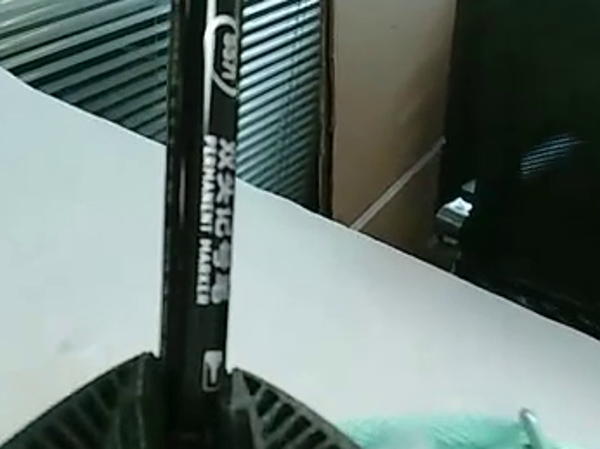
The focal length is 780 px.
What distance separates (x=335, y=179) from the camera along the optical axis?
47.23 inches

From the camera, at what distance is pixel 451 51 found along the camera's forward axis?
1.426 metres

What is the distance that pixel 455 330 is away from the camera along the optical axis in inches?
18.39

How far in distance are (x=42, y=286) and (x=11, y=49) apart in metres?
0.428

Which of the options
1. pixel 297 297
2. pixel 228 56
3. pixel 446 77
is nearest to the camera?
pixel 228 56

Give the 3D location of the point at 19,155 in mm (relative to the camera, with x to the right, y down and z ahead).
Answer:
(-213, -53, 583)

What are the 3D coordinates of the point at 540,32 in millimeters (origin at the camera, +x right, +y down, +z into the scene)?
(148, -119, 509)

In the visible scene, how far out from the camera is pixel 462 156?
1.526 metres

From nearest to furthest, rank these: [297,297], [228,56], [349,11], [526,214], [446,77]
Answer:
[228,56]
[297,297]
[526,214]
[349,11]
[446,77]

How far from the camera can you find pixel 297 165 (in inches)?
51.83

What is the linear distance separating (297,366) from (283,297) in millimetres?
58

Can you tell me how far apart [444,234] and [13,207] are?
0.423 meters

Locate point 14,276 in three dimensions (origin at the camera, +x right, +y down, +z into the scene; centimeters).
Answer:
(-17.7, 3.2, 47.0)

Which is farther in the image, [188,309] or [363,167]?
[363,167]

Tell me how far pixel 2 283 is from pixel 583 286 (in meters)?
0.440

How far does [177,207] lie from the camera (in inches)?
5.24

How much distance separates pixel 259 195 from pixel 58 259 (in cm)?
15.4

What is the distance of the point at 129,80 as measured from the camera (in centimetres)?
95.1

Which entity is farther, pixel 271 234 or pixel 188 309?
pixel 271 234

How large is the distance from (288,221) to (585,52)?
209 millimetres

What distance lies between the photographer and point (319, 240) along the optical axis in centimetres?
52.8

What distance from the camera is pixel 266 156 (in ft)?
4.057

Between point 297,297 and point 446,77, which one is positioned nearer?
point 297,297
